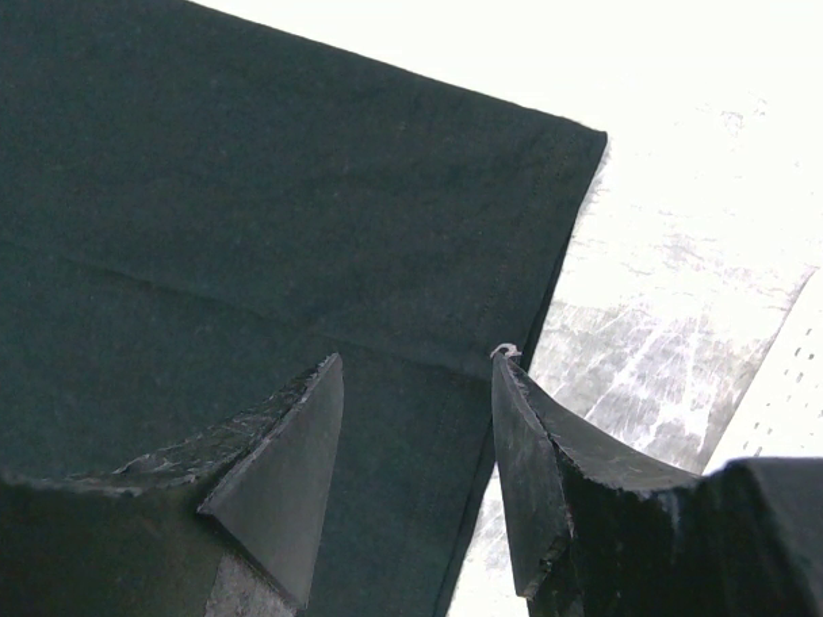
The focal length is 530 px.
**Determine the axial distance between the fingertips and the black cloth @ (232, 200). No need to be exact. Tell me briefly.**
96 mm ahead.

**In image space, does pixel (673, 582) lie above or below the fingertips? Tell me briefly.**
In the photo, pixel (673, 582) is below the fingertips.

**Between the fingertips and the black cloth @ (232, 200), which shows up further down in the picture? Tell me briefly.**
The fingertips are further down in the picture.

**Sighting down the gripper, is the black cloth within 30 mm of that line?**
No

